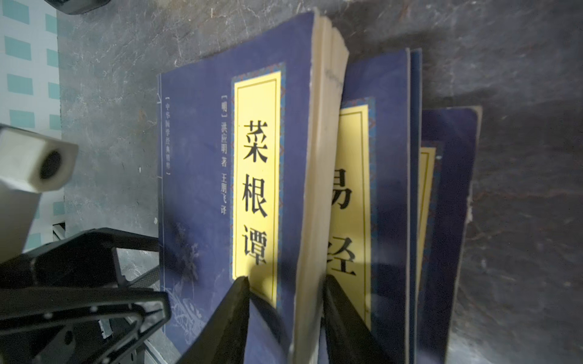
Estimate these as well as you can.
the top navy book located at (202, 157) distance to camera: 0.123 m
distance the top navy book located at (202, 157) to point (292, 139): 0.068 m
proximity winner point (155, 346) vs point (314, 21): point (314, 21)
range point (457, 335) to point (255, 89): 0.142 m
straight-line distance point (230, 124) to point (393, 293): 0.101 m
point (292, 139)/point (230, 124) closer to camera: point (292, 139)
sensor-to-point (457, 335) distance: 0.096 m
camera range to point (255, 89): 0.091 m
